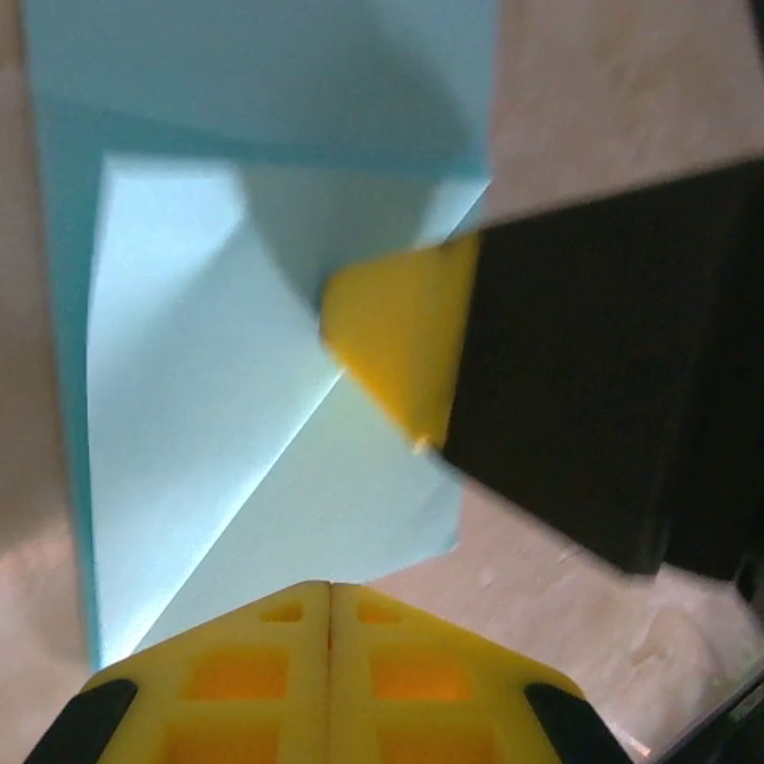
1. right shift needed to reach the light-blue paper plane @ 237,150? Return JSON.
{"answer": false}
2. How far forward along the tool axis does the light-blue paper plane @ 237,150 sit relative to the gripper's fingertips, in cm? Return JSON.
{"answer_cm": 5}
